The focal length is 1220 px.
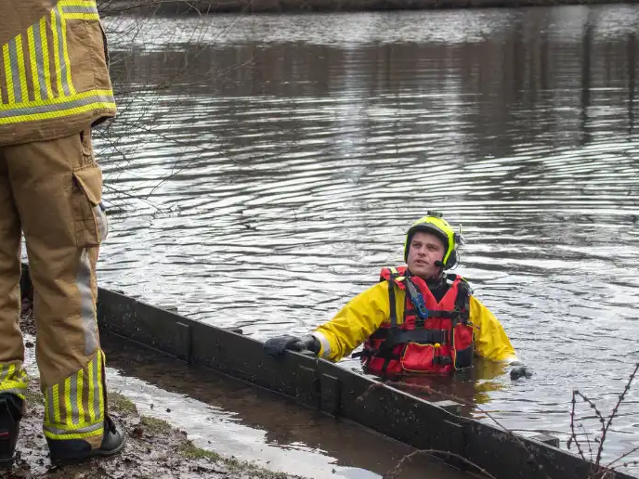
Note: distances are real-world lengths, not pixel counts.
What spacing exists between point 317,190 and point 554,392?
6.87m

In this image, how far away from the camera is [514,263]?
34.3ft

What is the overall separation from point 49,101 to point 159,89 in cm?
660

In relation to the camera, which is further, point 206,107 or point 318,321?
point 206,107

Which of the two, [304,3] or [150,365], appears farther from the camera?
[304,3]

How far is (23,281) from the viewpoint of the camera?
9448 millimetres

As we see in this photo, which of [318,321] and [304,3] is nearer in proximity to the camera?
[318,321]

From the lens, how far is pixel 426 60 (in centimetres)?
3013

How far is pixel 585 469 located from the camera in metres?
5.25

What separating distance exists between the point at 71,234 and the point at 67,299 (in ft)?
0.88

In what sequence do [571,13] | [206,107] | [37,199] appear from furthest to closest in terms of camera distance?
1. [571,13]
2. [206,107]
3. [37,199]

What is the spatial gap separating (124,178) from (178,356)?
6.89m

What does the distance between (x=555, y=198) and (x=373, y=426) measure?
7.23 meters

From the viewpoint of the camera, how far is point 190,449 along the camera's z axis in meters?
5.68

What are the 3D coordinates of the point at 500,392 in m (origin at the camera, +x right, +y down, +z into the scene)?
(1.07, 0.90, 7.25)

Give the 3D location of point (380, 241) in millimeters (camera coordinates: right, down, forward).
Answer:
(562, 21, 11286)

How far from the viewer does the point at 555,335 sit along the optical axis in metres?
8.41

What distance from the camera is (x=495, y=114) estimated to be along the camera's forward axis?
65.7 feet

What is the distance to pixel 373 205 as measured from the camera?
13.0 m

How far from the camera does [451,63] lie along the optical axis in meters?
29.2

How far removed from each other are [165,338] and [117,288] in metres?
2.26

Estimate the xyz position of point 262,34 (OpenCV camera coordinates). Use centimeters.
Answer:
(-186, -666, 3949)

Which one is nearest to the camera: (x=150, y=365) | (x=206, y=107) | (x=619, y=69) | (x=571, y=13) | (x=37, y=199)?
(x=37, y=199)
